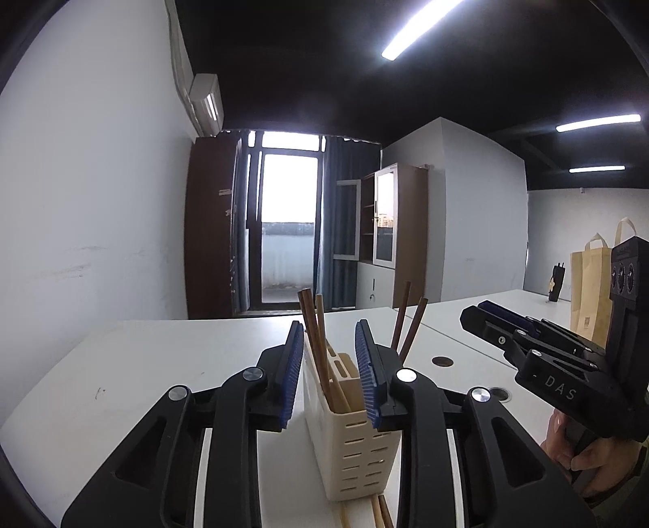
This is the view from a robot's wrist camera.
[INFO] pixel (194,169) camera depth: 178 centimetres.
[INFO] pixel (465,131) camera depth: 200 centimetres.
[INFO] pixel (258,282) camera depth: 308 centimetres.
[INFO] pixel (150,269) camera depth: 115 centimetres.
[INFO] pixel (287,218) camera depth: 312 centimetres.
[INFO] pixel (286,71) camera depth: 181 centimetres.
